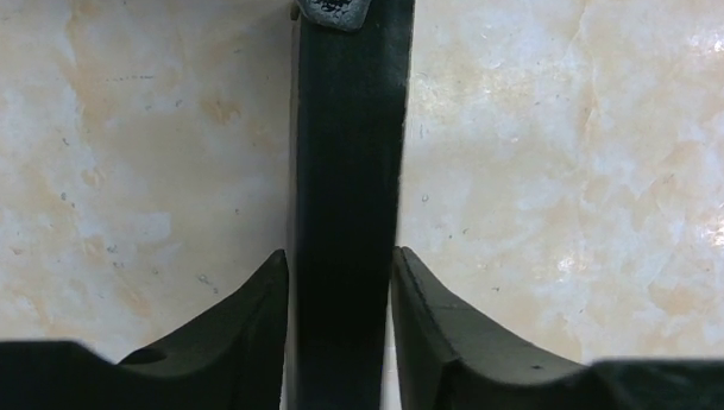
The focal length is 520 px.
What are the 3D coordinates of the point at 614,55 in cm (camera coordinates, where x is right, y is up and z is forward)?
(9.9, 5.9, 20.2)

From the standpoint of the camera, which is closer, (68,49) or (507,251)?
(68,49)

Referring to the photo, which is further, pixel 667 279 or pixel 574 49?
pixel 667 279

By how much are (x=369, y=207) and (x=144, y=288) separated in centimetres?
13.4

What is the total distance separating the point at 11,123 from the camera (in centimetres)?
19.1

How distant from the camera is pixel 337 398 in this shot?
5.43 inches

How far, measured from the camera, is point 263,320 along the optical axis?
0.305 feet

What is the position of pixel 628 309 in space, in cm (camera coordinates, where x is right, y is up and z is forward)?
(11.9, -4.7, 23.4)

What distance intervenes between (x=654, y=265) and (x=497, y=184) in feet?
0.269

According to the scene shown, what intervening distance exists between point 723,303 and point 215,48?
0.807 feet

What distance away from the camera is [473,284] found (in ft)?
0.736

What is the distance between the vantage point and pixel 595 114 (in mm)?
208

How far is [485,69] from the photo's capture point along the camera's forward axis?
0.200 metres

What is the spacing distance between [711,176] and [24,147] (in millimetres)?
280

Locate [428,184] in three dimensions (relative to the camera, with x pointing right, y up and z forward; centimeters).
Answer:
(2.7, 0.8, 21.1)

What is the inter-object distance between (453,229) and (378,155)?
10.4 centimetres

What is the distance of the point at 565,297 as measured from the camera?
23.0 centimetres

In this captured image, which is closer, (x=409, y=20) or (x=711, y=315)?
(x=409, y=20)

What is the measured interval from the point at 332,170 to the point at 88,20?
5.04 inches

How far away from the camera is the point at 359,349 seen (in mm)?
134

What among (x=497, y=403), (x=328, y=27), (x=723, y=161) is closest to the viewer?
(x=497, y=403)

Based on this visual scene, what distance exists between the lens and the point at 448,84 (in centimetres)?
20.1

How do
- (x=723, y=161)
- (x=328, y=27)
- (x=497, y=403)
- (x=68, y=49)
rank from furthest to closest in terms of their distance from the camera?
(x=723, y=161) → (x=68, y=49) → (x=328, y=27) → (x=497, y=403)
